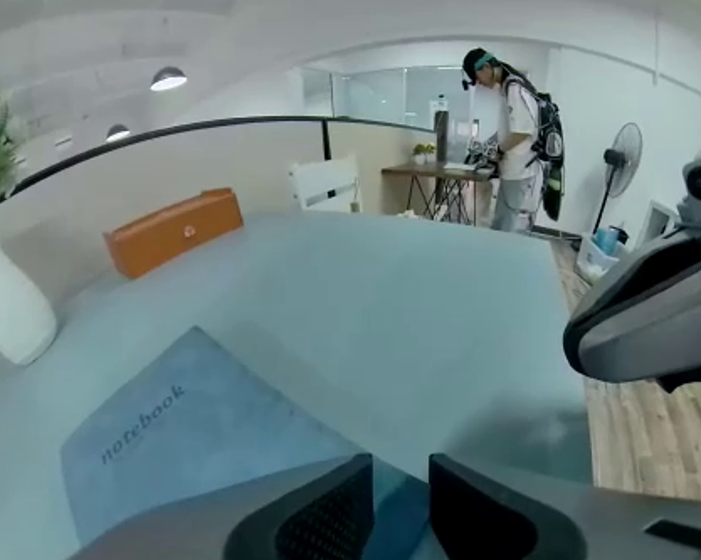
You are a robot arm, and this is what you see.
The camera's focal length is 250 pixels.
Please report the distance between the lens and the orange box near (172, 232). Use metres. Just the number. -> 0.419
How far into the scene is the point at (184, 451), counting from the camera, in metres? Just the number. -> 0.109
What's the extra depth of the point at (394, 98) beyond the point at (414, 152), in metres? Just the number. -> 1.982
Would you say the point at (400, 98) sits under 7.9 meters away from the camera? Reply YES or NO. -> YES
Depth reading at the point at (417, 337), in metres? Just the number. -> 0.182
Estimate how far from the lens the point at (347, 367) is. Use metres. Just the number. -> 0.163
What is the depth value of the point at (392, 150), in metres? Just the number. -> 1.565
